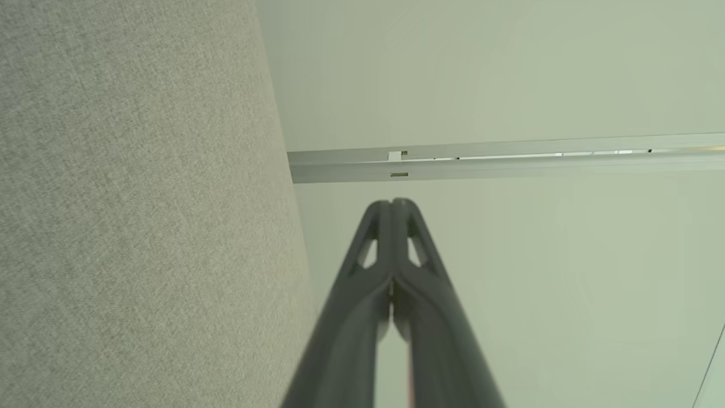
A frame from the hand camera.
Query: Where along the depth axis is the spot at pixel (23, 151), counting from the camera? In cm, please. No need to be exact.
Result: 16 cm.
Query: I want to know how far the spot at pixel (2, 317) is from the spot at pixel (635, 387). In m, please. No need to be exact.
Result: 1.03 m.
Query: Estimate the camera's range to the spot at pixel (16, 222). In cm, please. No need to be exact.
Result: 16 cm.
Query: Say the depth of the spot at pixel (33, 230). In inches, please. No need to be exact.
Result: 6 in.
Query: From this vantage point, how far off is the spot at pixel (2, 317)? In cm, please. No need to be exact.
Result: 15 cm.
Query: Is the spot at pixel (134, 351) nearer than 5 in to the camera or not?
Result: No.
